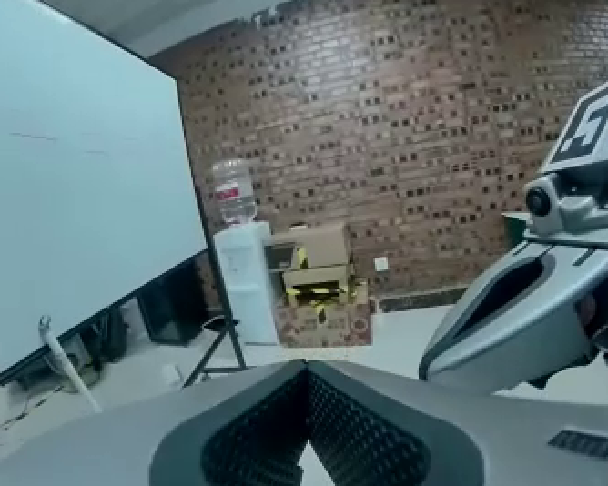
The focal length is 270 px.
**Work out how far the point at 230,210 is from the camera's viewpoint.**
Estimated at 1788 millimeters.

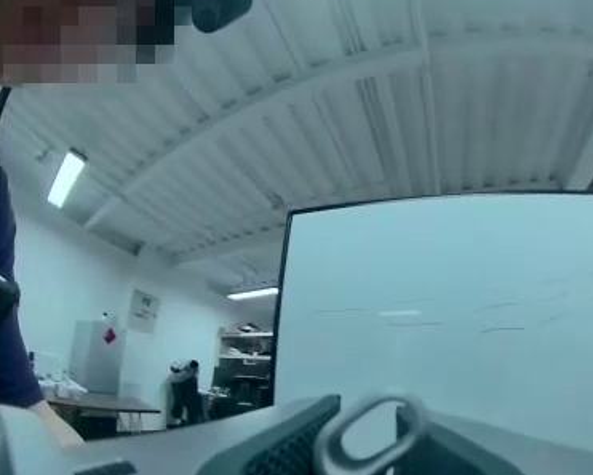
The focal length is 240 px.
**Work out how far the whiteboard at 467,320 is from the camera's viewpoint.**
Estimated at 465 millimeters.

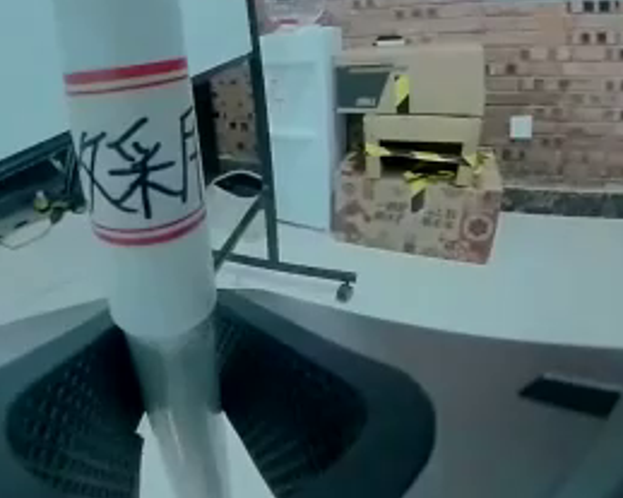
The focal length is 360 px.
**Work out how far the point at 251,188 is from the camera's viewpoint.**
Estimated at 1607 millimeters.

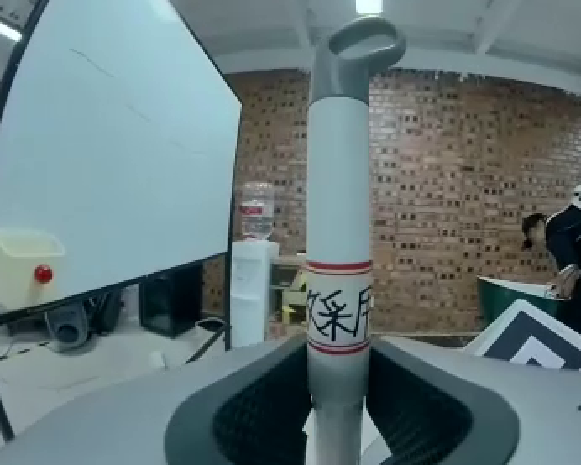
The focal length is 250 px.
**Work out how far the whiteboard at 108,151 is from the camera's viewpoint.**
Estimated at 575 millimeters.

